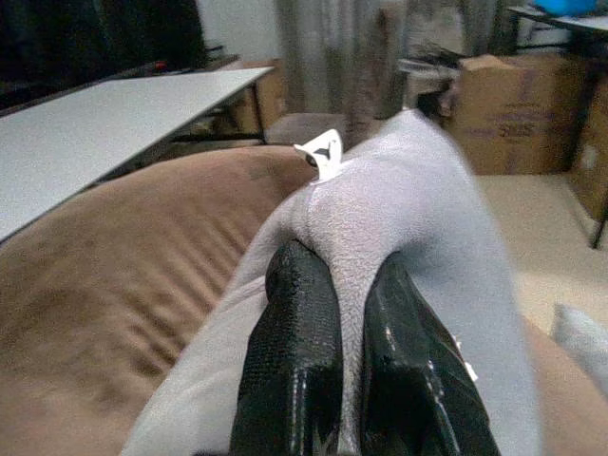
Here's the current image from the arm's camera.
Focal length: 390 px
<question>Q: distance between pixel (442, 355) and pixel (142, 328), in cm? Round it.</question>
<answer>46 cm</answer>
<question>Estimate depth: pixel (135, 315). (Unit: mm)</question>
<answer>460 mm</answer>
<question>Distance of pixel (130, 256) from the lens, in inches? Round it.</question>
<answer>20 in</answer>
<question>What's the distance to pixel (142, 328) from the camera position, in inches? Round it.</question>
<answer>18 in</answer>
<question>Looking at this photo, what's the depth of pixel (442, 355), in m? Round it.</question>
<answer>0.06 m</answer>
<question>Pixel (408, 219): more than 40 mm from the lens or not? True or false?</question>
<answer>true</answer>
